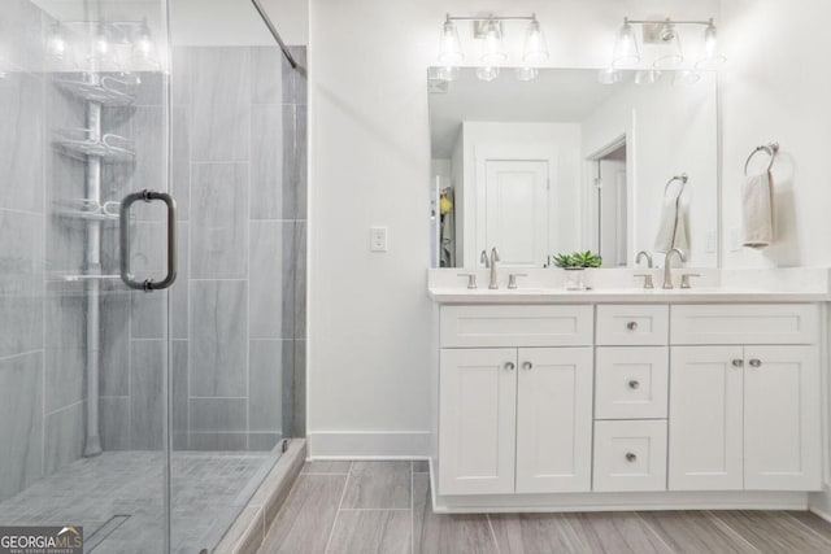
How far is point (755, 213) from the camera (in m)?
1.886
